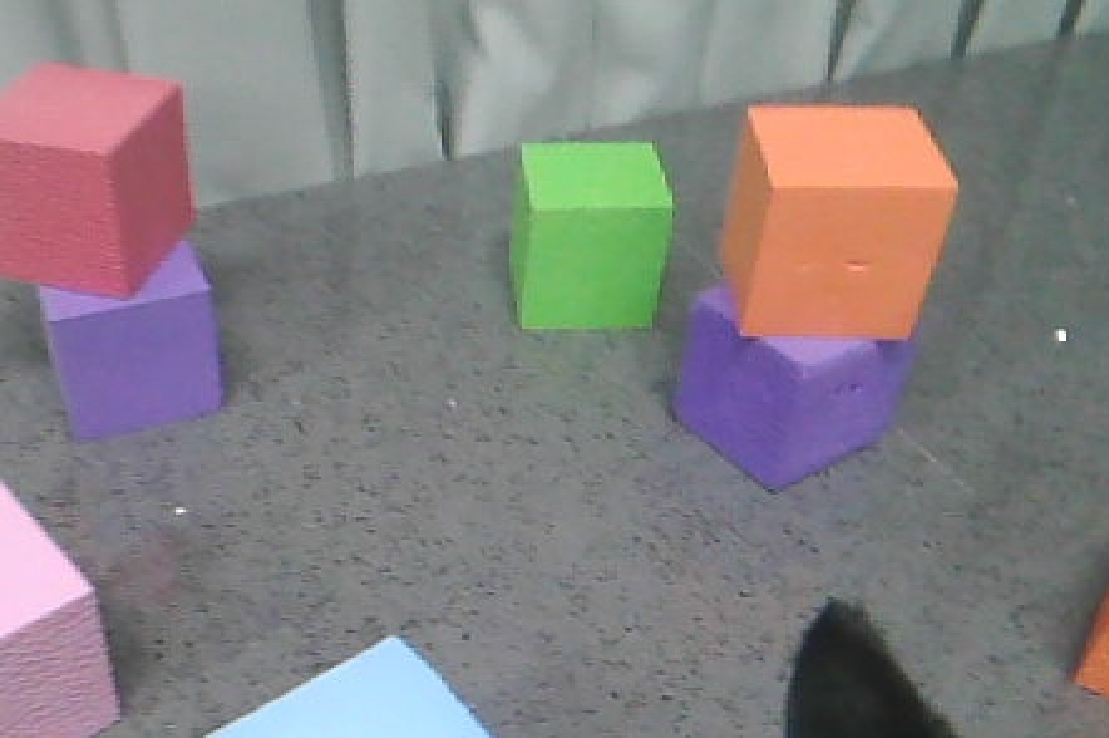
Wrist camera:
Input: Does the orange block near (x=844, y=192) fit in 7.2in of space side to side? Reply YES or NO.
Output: YES
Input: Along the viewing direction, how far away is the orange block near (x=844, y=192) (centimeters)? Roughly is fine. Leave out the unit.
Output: 40
